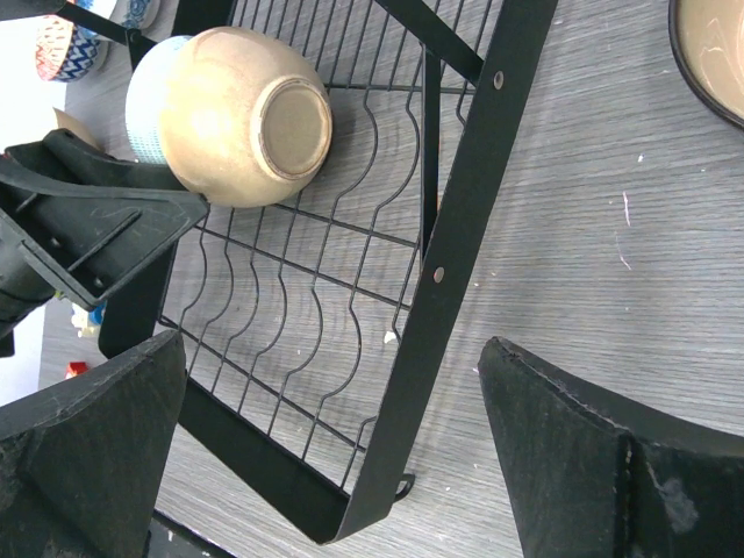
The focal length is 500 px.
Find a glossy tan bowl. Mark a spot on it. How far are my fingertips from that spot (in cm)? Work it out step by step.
Where the fingertips would meet: at (331, 346), depth ≈ 14.9 cm
Glossy tan bowl: at (247, 121), depth ≈ 27.6 cm
Ahead = object depth - fingertip depth = 27.6 - 14.9 = 12.7 cm
Right of the fingertips ≈ -4.9 cm
Down from the fingertips ≈ -10.8 cm
Straight-line distance = sqrt(ahead^2 + right^2 + down^2) = sqrt(12.7^2 + (-4.9)^2 + (-10.8)^2) = 17.4 cm
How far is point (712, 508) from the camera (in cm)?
5.8
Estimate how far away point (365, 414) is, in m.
0.332
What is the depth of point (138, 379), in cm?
11.5
